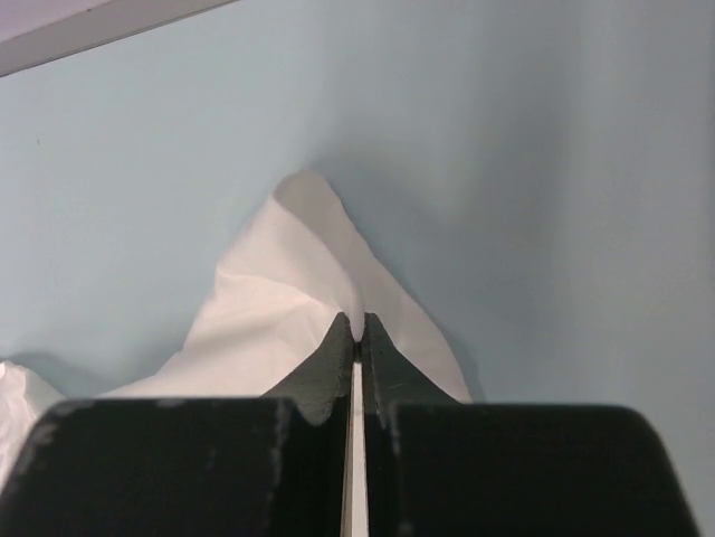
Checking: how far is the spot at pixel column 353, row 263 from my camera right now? 6.8 inches
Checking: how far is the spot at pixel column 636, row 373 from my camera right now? 5.4 inches
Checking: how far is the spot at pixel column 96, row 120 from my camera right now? 9.7 inches
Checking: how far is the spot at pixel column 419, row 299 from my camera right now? 6.6 inches
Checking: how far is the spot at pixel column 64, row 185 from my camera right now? 10.5 inches
